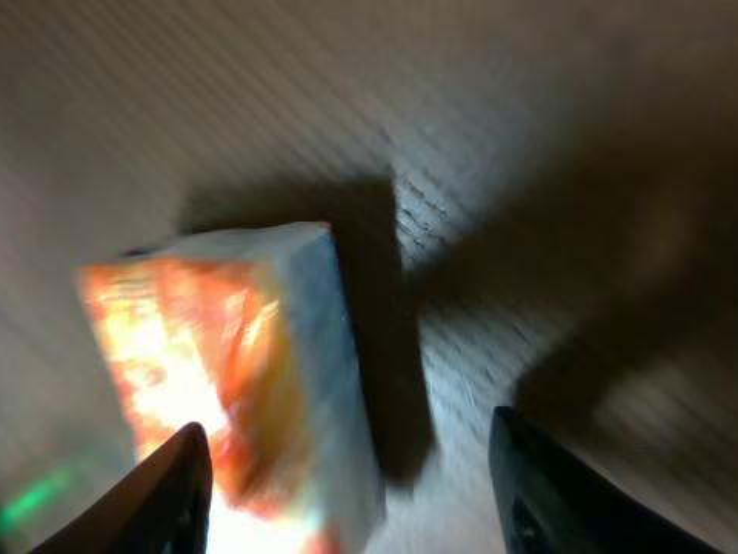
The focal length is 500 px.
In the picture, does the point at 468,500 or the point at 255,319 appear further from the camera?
the point at 468,500

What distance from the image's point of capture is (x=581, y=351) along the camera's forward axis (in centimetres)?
9.0

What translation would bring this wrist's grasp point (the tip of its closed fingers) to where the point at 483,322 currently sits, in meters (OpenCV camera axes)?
(0.028, -0.026, 0.002)

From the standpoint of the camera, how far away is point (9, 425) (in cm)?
20.5

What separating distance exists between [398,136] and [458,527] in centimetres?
8.7

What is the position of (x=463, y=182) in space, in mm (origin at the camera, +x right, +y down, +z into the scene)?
(17, -17, 89)

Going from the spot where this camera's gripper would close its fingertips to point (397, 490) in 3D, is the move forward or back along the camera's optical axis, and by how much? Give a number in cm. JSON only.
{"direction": "forward", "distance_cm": 2.5}

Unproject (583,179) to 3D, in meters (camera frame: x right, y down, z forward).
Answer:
(0.034, -0.016, 0.081)

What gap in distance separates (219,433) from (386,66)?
0.074 meters

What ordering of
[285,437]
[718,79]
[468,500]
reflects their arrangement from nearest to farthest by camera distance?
[718,79]
[285,437]
[468,500]

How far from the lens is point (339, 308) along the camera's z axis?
0.105 meters

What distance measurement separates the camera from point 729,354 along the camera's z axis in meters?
0.081

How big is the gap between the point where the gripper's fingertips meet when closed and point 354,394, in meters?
0.017

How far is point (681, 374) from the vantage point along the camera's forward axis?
0.085 metres

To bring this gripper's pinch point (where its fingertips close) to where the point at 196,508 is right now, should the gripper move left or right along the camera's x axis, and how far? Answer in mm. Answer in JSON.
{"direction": "left", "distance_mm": 23}

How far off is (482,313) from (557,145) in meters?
0.033

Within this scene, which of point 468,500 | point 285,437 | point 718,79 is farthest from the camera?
point 468,500

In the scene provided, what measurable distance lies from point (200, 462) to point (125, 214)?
75mm

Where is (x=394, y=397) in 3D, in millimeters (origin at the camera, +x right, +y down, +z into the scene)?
(5, 27, 111)

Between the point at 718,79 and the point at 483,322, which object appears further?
the point at 483,322

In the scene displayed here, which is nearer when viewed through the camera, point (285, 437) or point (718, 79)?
point (718, 79)

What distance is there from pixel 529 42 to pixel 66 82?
0.373ft

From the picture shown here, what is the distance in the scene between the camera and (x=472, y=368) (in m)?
0.100

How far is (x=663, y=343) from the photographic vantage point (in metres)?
0.084

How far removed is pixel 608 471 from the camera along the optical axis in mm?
96

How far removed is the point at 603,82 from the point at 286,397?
0.073 metres

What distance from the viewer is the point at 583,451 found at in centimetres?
9.6
